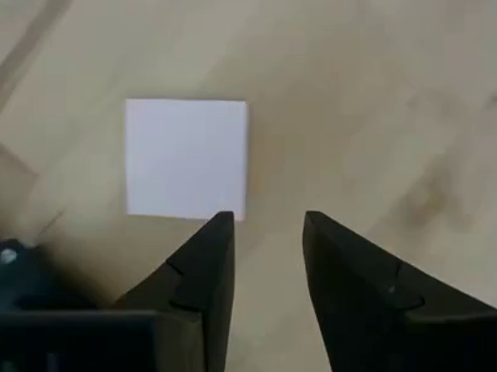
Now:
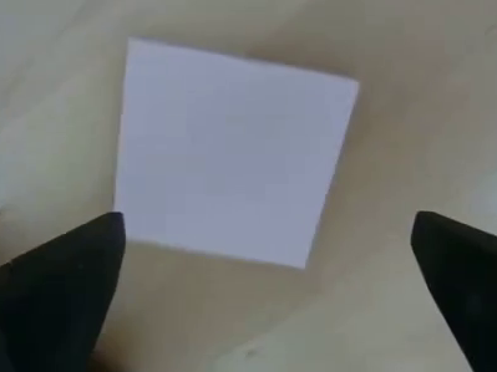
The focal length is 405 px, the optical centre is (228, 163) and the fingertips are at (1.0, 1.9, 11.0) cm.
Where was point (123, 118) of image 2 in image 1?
[127, 144]
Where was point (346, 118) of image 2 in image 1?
[244, 127]
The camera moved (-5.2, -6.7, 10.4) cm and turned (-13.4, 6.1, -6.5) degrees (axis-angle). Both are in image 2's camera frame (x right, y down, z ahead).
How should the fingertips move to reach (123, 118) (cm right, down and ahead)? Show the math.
In image 1: (127, 144)
Lens distortion: small
Corrected for the turn = (127, 144) rotated by (13.4, -6.1, 6.5) degrees = (83, 29)
Shift in y = 29 - 118 = -89 px
Pixels from centre = 29 - 163 = -134 px
Depth = (focal length × move down - pixels from centre × move ahead) / shift = (405 × (-6.7) - (-134) × 10.4) / (-89) = (-2713.5 - (-1393.6)) / (-89) = -1319.9 / (-89) = 14.8 cm
Right of the camera = (x - centre x) × depth / focal length = (123 - 228) × 14.8 / 405 = -3.8 cm
Down from the camera = (y - centre y) × depth / focal length = (118 - 163) × 14.8 / 405 = -1.6 cm
Offset = (right, down, depth) - fingertips = (-3.8, -1.6, 14.8) - (1.0, 1.9, 11.0) = (-4.8, -3.5, 3.8) cm
Is that point where the fingertips would close? no
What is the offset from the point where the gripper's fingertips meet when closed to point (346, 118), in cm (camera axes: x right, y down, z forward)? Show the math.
In image 1: (244, 127)
Lens distortion: small
Corrected for the turn = (244, 127) rotated by (13.4, -6.1, 6.5) degrees = (210, 27)
Shift in x = 210 - 346 = -136 px
Pixels from centre = 210 - 228 = -18 px
Depth = (focal length × move right - pixels from centre × move ahead) / shift = (405 × (-5.2) - (-18) × 10.4) / (-136) = (-2106 - (-187.2)) / (-136) = -1918.8 / (-136) = 14.1 cm
Right of the camera = (x - centre x) × depth / focal length = (346 - 228) × 14.1 / 405 = 4.1 cm
Down from the camera = (y - centre y) × depth / focal length = (118 - 163) × 14.1 / 405 = -1.6 cm
Offset = (right, down, depth) - fingertips = (4.1, -1.6, 14.1) - (1.0, 1.9, 11.0) = (3.1, -3.5, 3.1) cm
Is that point where the fingertips would close? no
